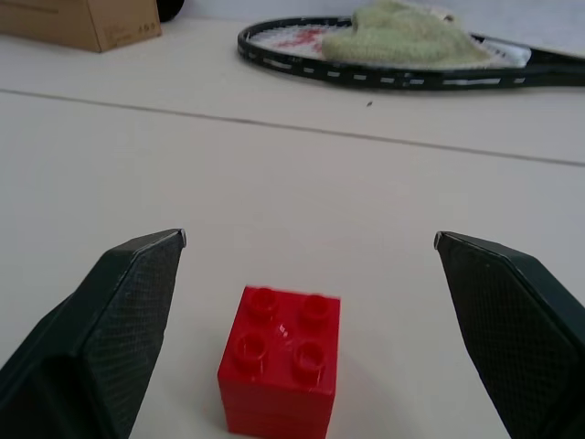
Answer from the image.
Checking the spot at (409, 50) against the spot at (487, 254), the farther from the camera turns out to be the spot at (409, 50).
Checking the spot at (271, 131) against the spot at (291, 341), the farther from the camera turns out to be the spot at (271, 131).
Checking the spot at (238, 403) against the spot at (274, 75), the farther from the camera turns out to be the spot at (274, 75).
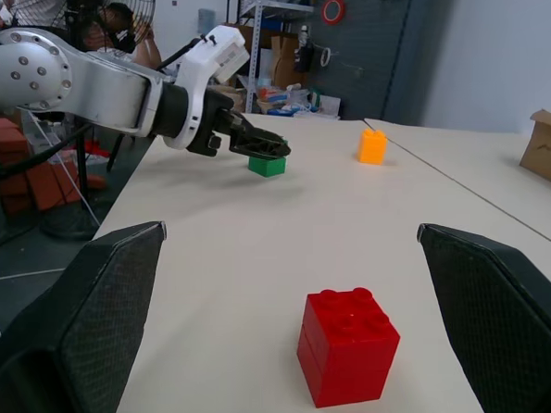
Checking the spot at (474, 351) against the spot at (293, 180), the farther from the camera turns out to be the spot at (293, 180).
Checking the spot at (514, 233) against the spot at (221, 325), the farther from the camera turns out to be the spot at (514, 233).
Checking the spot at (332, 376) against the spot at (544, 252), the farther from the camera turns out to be the spot at (544, 252).
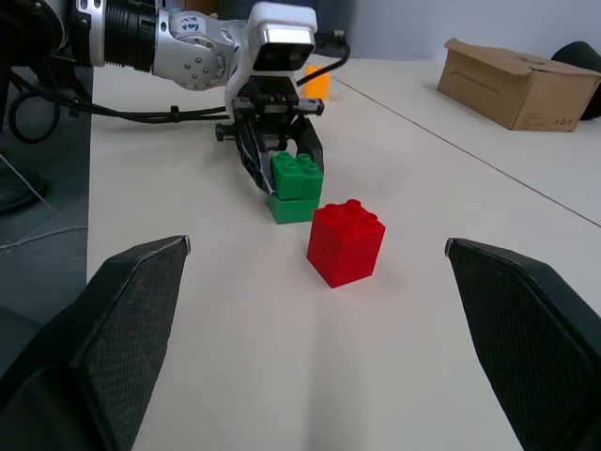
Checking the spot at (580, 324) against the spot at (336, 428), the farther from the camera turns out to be the spot at (336, 428).
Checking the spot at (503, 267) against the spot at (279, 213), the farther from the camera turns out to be the spot at (279, 213).
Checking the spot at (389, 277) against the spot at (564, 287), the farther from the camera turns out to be the spot at (389, 277).
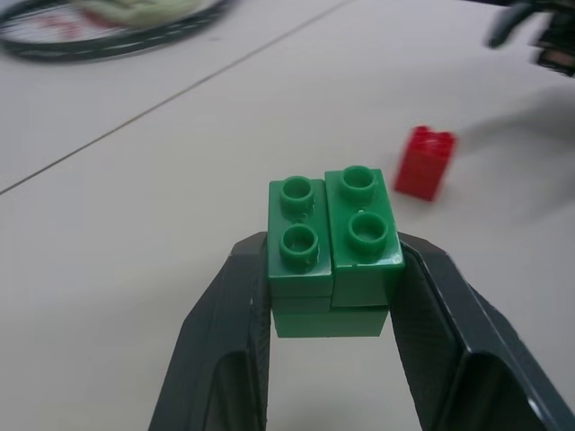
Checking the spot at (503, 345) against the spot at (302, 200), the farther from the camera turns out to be the spot at (302, 200).
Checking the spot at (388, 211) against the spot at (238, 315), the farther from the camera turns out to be the spot at (388, 211).
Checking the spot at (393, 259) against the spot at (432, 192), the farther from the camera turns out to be the spot at (432, 192).
